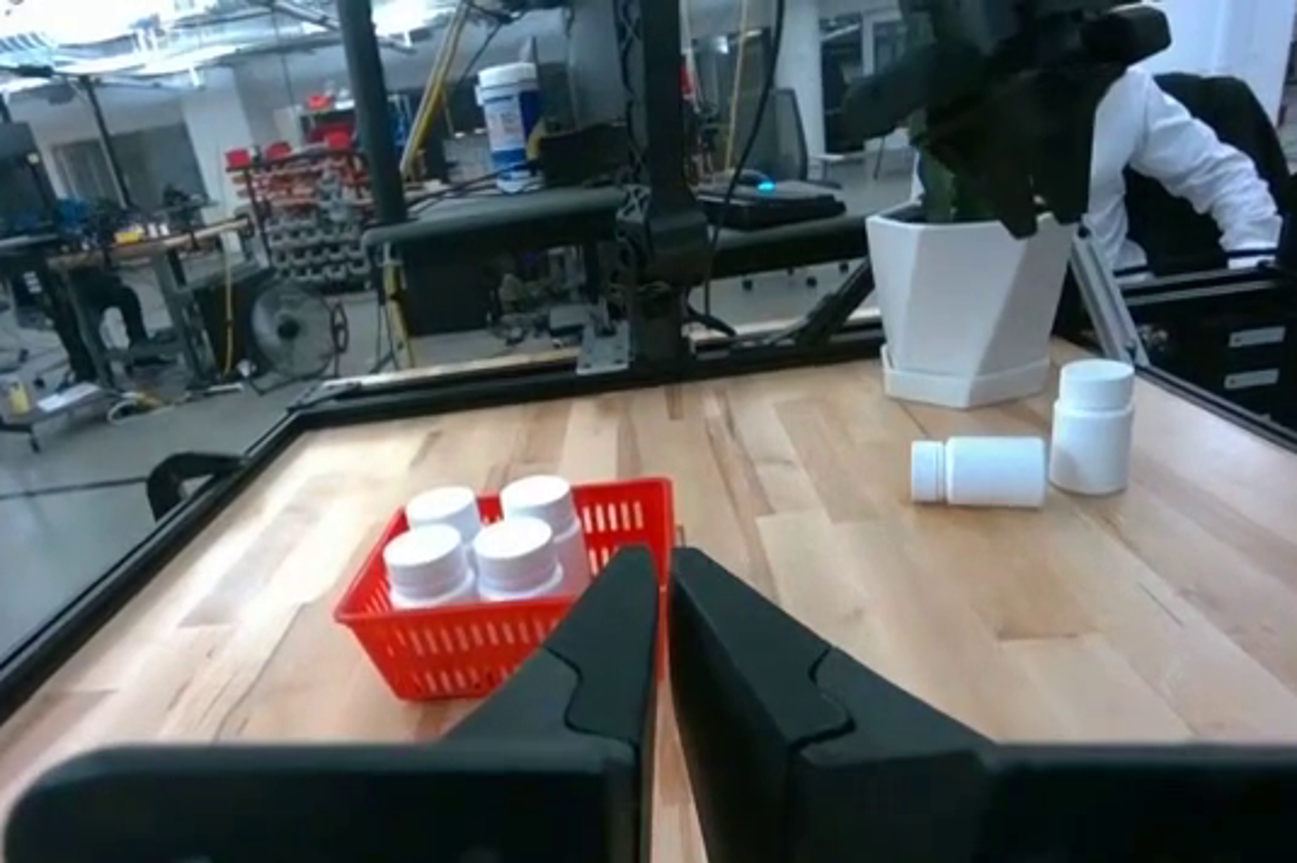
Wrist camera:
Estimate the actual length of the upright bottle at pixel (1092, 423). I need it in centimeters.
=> About 7.6cm
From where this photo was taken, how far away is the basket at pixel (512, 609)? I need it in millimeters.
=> About 324mm
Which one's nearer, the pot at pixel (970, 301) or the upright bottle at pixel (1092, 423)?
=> The upright bottle
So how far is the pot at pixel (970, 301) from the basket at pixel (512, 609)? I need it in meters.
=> About 0.412m
